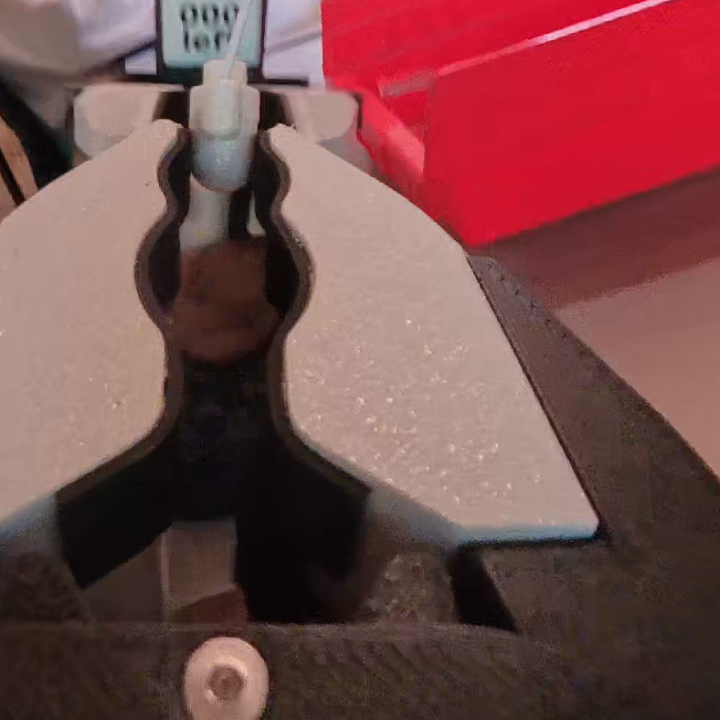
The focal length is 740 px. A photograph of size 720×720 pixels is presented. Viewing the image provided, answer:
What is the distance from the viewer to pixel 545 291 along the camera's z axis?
13.96 inches

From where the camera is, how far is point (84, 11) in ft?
2.616

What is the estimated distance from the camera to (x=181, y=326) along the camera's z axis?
0.264 m

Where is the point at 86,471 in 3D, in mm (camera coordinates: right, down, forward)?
(-26, 10, 69)

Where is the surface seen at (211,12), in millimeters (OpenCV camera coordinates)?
(-57, -135, 259)

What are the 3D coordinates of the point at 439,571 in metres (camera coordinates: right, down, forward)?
(0.005, 0.016, 0.068)

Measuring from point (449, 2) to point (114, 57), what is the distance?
0.539 m

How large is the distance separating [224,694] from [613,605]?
3.2 cm

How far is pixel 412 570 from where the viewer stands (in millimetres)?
68

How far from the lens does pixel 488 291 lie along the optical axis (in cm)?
9.5

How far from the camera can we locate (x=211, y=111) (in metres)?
0.120

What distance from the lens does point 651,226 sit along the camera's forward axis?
37.2cm

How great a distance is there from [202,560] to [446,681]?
0.779 ft

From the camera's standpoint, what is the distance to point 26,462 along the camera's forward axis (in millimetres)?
69

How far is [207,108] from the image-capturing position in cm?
12.0
